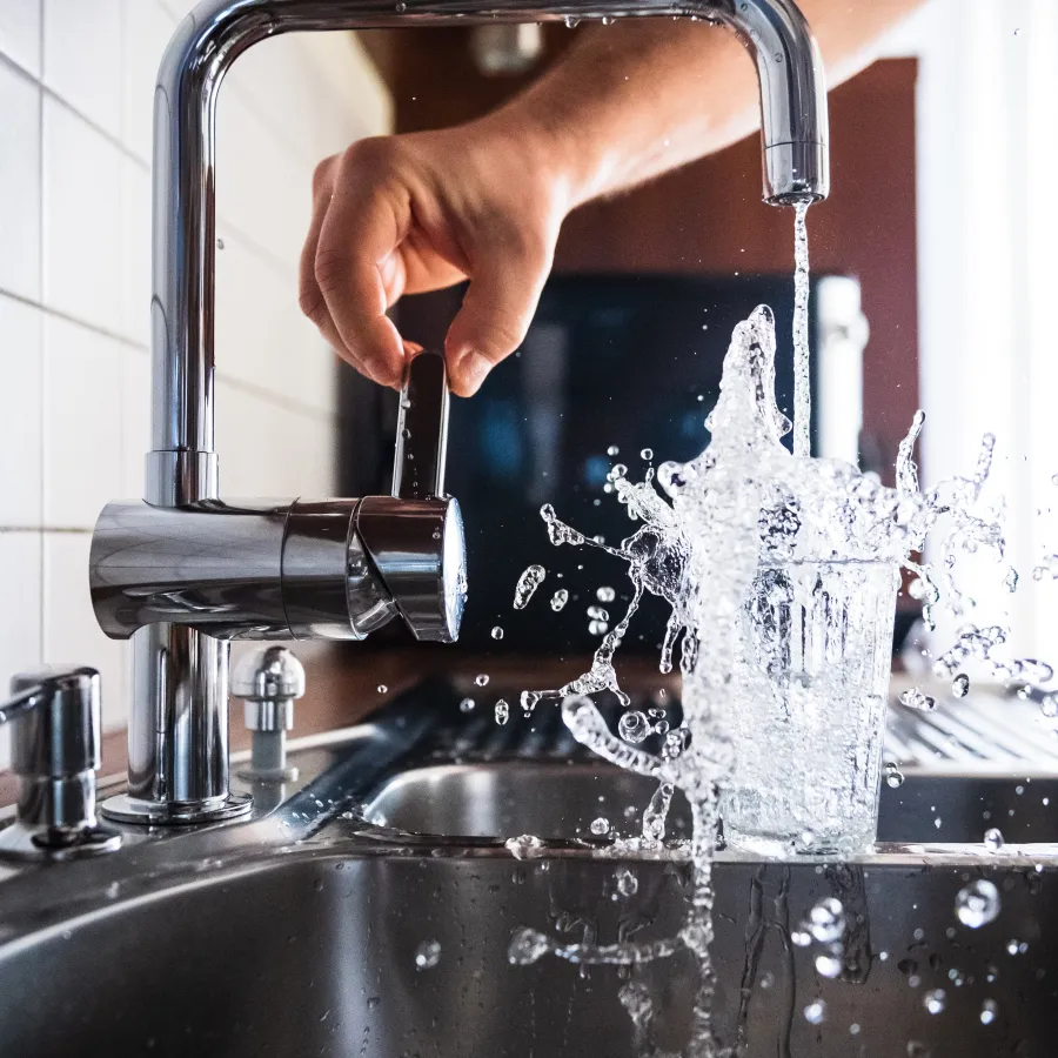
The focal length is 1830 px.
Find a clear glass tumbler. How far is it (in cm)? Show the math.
Pixel: (809, 708)
Edge pixels: (788, 854), (830, 562)
Apparent span = √((830 - 788)² + (854 - 562)²) = 295 px
True span ≈ 11.3 cm
Depth = focal length · true span / apparent span = 1830 · 11.3 / 295 = 70.1 cm
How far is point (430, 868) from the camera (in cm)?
67.5
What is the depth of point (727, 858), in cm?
67.7
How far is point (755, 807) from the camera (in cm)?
70.0
